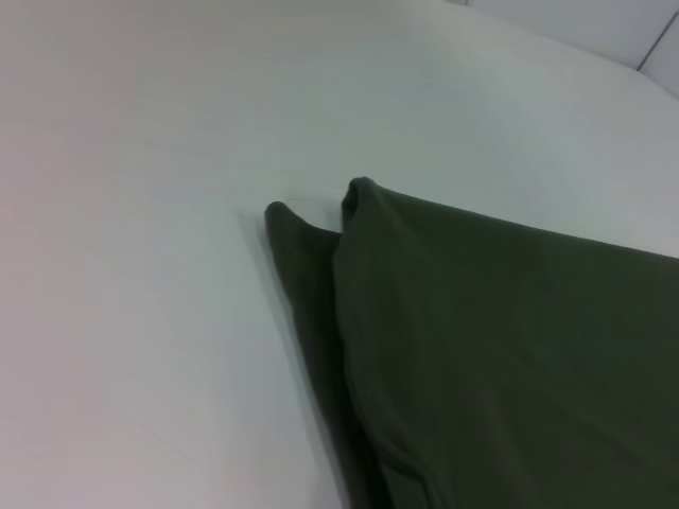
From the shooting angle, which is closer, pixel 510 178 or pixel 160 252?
pixel 160 252

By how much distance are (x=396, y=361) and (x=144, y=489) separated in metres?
0.11

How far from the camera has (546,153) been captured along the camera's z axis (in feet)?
1.97

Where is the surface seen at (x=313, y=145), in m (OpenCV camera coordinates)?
(-0.013, -0.074, 0.420)

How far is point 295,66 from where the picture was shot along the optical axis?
0.52 meters

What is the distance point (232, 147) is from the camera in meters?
0.38

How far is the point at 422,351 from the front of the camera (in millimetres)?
274

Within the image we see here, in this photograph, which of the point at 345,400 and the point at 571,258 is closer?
the point at 345,400

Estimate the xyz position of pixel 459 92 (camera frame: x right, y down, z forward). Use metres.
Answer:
(0.124, -0.163, 0.636)

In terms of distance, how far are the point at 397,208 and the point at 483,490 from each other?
0.15 m

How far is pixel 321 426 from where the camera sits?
0.24 m

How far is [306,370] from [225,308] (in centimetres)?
4.3

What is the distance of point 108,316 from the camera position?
241 mm

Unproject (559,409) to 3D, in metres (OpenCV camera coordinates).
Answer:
(0.103, 0.068, 0.296)

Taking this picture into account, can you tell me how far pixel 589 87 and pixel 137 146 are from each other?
0.73 meters

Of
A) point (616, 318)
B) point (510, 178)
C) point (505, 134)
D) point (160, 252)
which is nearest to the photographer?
point (160, 252)

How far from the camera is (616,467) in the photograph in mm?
284

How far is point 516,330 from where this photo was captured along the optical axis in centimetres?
33.5

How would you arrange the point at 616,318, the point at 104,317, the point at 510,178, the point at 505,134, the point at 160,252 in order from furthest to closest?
the point at 505,134, the point at 510,178, the point at 616,318, the point at 160,252, the point at 104,317

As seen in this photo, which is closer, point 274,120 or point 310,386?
point 310,386

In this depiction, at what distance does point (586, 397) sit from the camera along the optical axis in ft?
1.03

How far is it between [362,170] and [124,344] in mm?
227

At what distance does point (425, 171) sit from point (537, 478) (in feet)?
0.83
